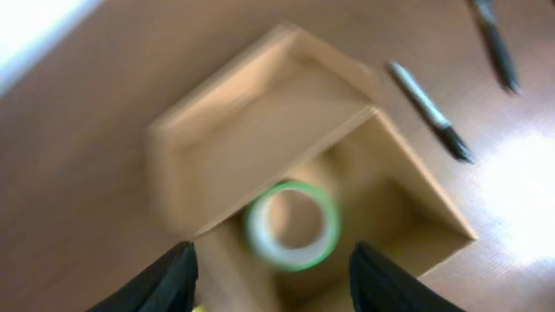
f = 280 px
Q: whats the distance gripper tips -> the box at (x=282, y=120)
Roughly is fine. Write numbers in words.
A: two hundred two millimetres
